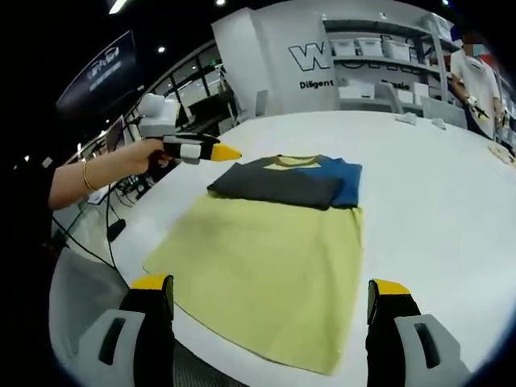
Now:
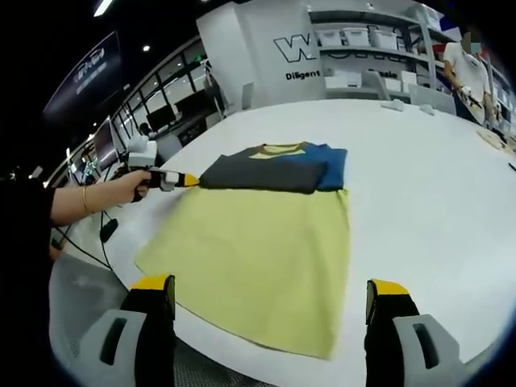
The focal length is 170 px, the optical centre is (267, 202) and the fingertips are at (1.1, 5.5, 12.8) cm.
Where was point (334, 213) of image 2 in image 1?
[347, 231]
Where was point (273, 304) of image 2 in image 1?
[282, 320]
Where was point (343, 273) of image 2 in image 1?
[354, 292]
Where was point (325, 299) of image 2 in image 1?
[333, 316]
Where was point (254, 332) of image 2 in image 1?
[261, 346]
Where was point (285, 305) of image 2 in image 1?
[293, 320]
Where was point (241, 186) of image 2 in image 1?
[255, 197]
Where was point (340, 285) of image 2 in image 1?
[350, 303]
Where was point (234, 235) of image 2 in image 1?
[246, 247]
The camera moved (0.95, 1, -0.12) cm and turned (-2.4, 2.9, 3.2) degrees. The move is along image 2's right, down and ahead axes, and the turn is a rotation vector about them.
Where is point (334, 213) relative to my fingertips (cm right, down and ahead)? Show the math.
Same point in image 1: (347, 231)
Lens distortion: small
With the camera's turn undone = (347, 231) rotated by (2.4, -2.9, -3.2) degrees = (338, 219)
Disparity in y = 219 − 213 = 6 px, too small to triangulate
Depth by eye ≈ 23.6 cm
Right of the camera ≈ 9.8 cm
Down from the camera ≈ 1.6 cm
From the fingertips = (right, down, depth) − fingertips = (9.8, 1.6, 23.6) − (1.1, 5.5, 12.8) = (8.7, -3.9, 10.8) cm
Is that point where the fingertips would close? no
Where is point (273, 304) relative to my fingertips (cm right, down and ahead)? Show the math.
Same point in image 1: (282, 320)
Lens distortion: too large to triangulate
Depth by eye ≈ 16.2 cm
Right of the camera ≈ 0.7 cm
Down from the camera ≈ 11.2 cm
From the fingertips = (right, down, depth) − fingertips = (0.7, 11.2, 16.2) − (1.1, 5.5, 12.8) = (-0.4, 5.7, 3.4) cm
Is that point where the fingertips would close? no
